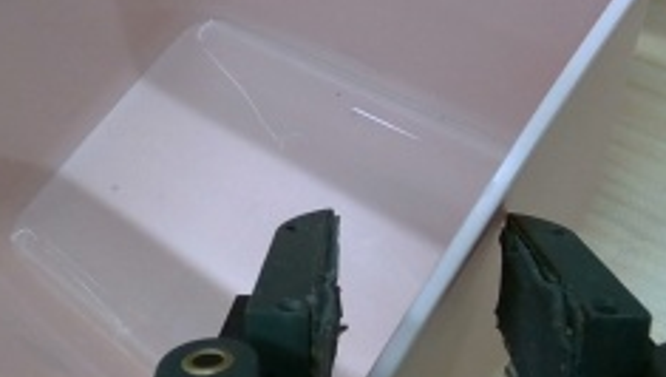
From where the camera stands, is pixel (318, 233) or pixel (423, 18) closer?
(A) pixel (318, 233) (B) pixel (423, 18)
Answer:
A
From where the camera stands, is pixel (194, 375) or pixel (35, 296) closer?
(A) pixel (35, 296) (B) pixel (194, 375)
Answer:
B
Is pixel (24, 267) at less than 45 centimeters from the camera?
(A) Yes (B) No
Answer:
A
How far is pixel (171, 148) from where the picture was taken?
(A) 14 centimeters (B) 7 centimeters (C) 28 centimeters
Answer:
C
